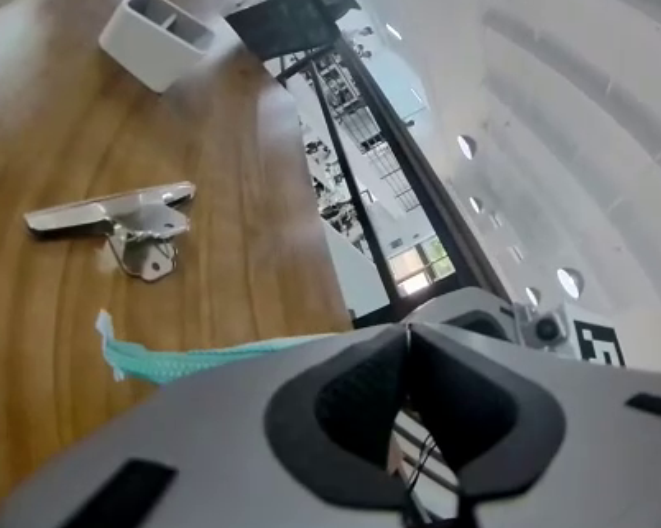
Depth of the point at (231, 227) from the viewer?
319 millimeters.
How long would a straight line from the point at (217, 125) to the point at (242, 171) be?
Around 87 millimeters, point to point.
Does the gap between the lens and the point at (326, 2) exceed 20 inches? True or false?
True.
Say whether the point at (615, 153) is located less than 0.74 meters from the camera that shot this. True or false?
False.
